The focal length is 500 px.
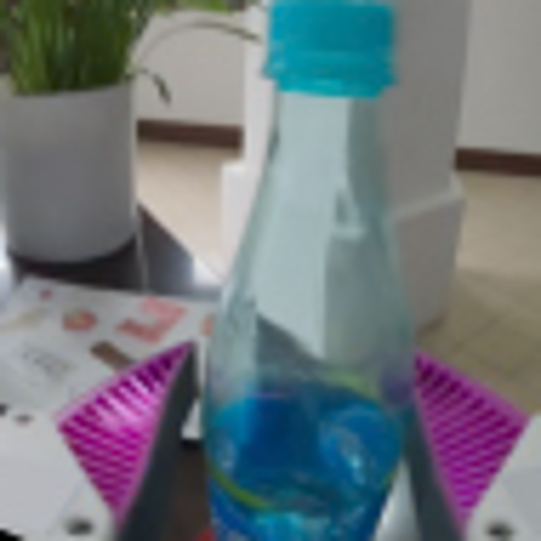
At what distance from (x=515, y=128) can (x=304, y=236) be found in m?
3.005

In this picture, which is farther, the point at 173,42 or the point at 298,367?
the point at 173,42

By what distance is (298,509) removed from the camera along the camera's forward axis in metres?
0.121

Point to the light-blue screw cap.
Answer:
[333, 48]

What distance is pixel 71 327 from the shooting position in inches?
14.32

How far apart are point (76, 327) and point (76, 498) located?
30.9 cm

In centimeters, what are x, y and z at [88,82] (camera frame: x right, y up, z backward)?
(-17.7, 17.1, -42.7)

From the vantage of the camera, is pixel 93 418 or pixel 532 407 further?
pixel 532 407

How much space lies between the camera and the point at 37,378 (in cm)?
31.2

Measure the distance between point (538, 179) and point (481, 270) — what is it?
1.210m

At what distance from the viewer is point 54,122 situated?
1.256 feet

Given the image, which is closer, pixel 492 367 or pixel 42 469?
pixel 42 469

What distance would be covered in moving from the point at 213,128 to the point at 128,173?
8.958 ft

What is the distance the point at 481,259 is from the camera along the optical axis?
180.6 cm

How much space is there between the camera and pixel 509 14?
230.1 centimetres

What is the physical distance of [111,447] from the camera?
0.097 metres

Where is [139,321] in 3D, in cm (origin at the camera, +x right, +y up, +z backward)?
(-10.0, -4.3, -37.7)

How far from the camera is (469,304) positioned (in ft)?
5.112

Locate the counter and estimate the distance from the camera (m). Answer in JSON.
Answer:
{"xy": [167, 259], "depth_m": 0.466}
